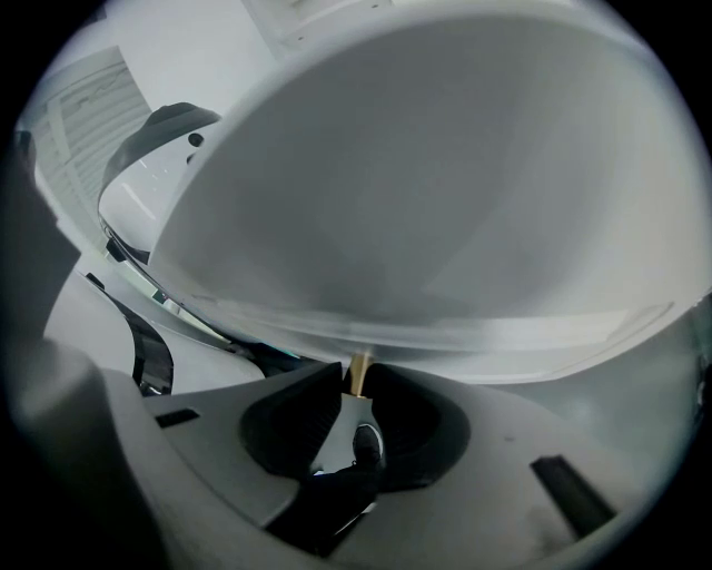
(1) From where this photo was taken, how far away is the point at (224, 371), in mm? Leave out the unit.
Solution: 465
